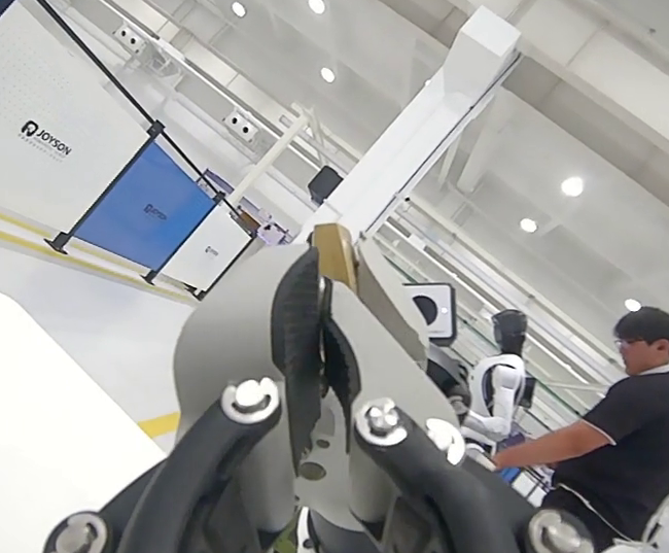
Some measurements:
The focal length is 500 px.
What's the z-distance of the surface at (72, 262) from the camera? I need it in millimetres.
Approximately 3446 mm

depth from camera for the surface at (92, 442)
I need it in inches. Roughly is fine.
Approximately 21 in

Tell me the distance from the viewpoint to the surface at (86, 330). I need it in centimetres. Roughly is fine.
Approximately 262 cm

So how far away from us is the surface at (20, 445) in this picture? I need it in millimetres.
Approximately 448 mm

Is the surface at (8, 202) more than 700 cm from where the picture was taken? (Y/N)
N

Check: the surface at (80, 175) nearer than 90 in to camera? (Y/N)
N

